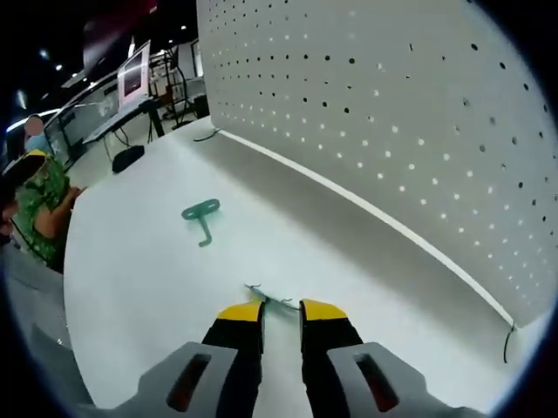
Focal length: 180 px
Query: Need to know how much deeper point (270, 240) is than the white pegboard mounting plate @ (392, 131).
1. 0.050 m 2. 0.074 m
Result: 1.
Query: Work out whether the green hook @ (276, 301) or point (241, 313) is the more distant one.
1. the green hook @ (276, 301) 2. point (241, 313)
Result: 1.
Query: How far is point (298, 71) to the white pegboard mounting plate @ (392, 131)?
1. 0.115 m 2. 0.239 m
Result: 1.
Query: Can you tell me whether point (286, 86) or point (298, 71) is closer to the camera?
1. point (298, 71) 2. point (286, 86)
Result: 1.
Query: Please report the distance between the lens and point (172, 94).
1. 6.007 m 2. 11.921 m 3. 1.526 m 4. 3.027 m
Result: 4.
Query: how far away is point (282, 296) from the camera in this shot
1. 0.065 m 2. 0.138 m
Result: 2.
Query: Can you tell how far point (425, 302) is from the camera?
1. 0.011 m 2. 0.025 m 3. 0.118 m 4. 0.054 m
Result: 3.
